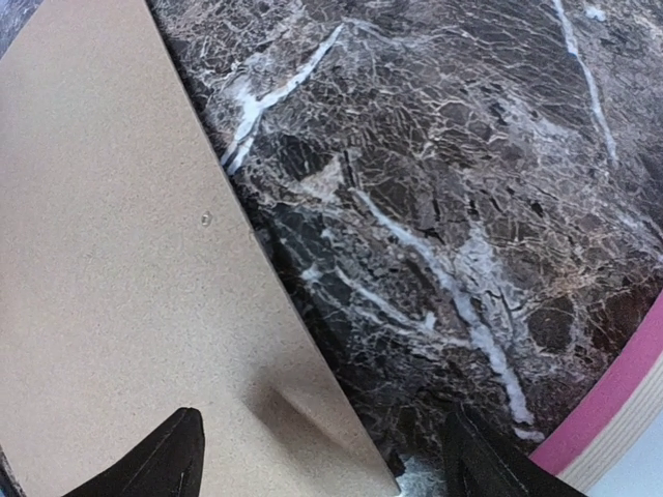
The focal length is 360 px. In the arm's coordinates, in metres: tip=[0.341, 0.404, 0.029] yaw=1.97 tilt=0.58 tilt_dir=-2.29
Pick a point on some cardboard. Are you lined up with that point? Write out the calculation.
Cardboard: at (146, 308)
Where the gripper would land: (332, 416)
Gap right in the image ≈ -0.077 m
Gap up in the image ≈ 0.031 m
Image right, in the arm's axes = (cos(yaw), sin(yaw)) = (cos(1.97), sin(1.97)) = (-0.389, 0.921)
Image up, in the arm's axes = (-sin(yaw), cos(yaw)) = (-0.921, -0.389)
Move = gap right * image right + gap up * image up = -0.077 * (-0.389, 0.921) + 0.031 * (-0.921, -0.389) = (0.001, -0.083) m
Goal = tip + move = (0.341, 0.404) + (0.001, -0.083) = (0.342, 0.321) m
Distance to move = sqrt(0.001^2 + (-0.083)^2) = 0.083 m
Lined up (within 0.02 m)? 0.083 >= 0.02, so no
